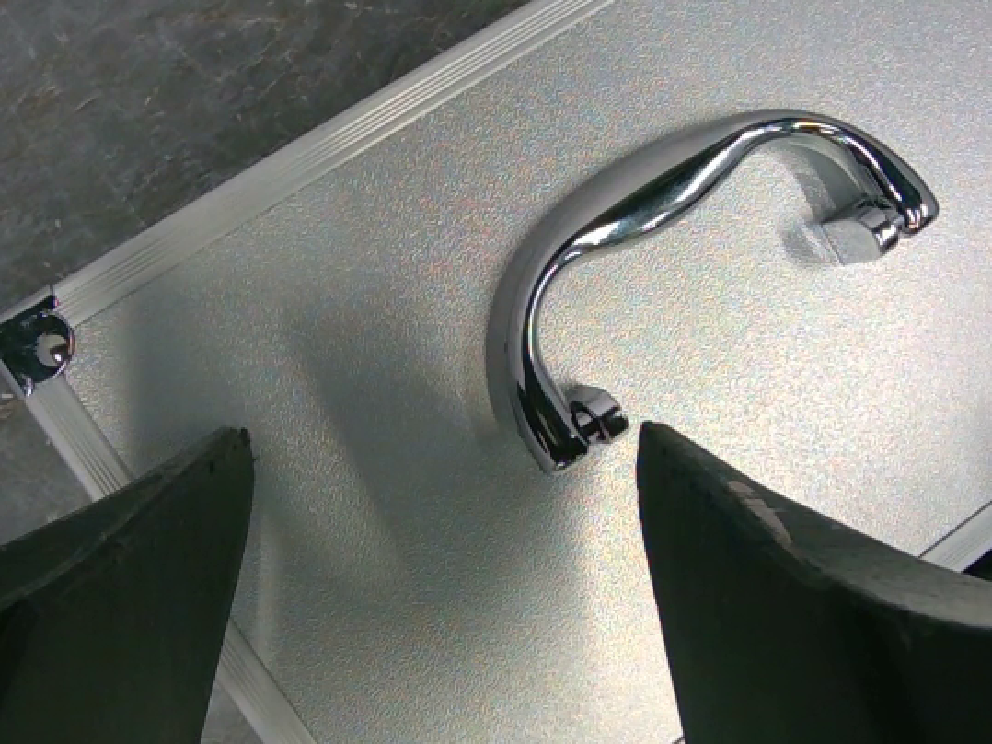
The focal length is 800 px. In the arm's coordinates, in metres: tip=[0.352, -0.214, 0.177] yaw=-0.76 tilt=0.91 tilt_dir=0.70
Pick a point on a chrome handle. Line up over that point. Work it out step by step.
Chrome handle: pixel (571, 420)
Going straight down, the gripper lands at: (434, 436)
Offset right in the image ≈ 0.026 m
Offset up in the image ≈ 0.004 m
Image right, in the arm's axes = (cos(yaw), sin(yaw)) = (cos(-0.76), sin(-0.76)) = (0.725, -0.689)
Image up, in the arm's axes = (-sin(yaw), cos(yaw)) = (0.689, 0.725)
Move = offset right * image right + offset up * image up = 0.026 * (0.725, -0.689) + 0.004 * (0.689, 0.725) = (0.022, -0.015) m
Goal = tip + move = (0.352, -0.214) + (0.022, -0.015) = (0.374, -0.229) m
Length of the move = sqrt(0.022^2 + (-0.015)^2) = 0.027 m
Lined up before the move (within 0.02 m)? 0.027 >= 0.02, so no
